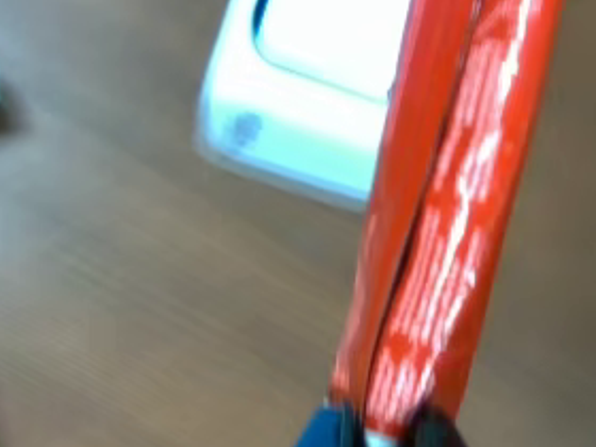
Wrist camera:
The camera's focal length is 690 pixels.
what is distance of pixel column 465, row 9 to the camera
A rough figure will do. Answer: Approximately 3 inches.
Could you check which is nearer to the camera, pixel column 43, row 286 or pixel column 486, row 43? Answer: Pixel column 486, row 43 is the nearer one.
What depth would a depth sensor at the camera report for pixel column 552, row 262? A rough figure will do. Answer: About 13 inches.
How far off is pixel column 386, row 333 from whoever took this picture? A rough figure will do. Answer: 3 inches, roughly.
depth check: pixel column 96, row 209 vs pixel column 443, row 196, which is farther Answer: Pixel column 96, row 209 is more distant.
